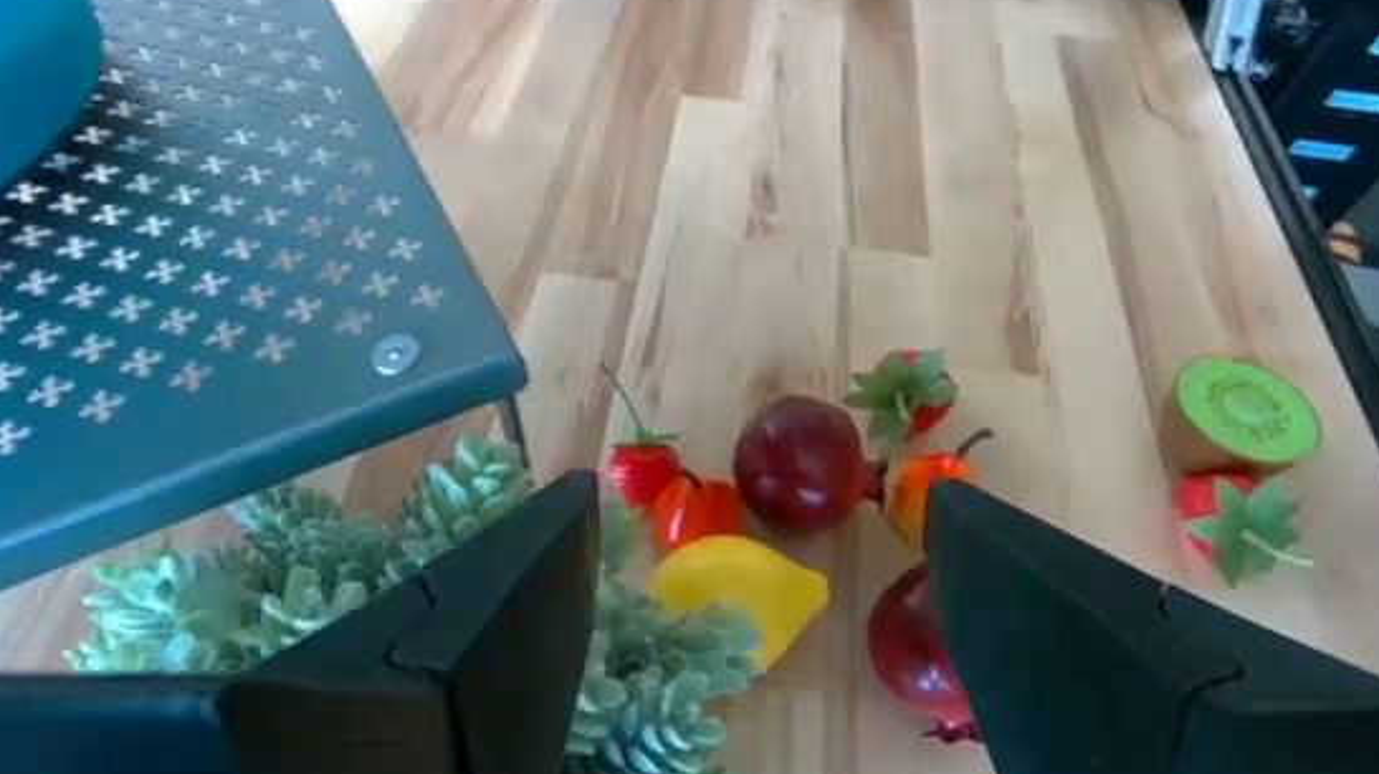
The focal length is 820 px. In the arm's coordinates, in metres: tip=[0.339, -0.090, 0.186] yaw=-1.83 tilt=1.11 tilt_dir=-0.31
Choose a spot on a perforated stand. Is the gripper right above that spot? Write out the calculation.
Perforated stand: at (208, 355)
Going straight down, the gripper lands at: (714, 691)
Offset right in the image ≈ -0.106 m
Offset up in the image ≈ 0.058 m
Image right, in the arm's axes = (cos(yaw), sin(yaw)) = (cos(-1.83), sin(-1.83)) = (-0.256, -0.967)
Image up, in the arm's axes = (-sin(yaw), cos(yaw)) = (0.967, -0.256)
Move = offset right * image right + offset up * image up = -0.106 * (-0.256, -0.967) + 0.058 * (0.967, -0.256) = (0.083, 0.088) m
New position = tip + move = (0.339, -0.090) + (0.083, 0.088) = (0.422, -0.002) m
Distance to move = sqrt(0.083^2 + 0.088^2) = 0.121 m
Lined up (within 0.02 m)? 0.121 >= 0.02, so no
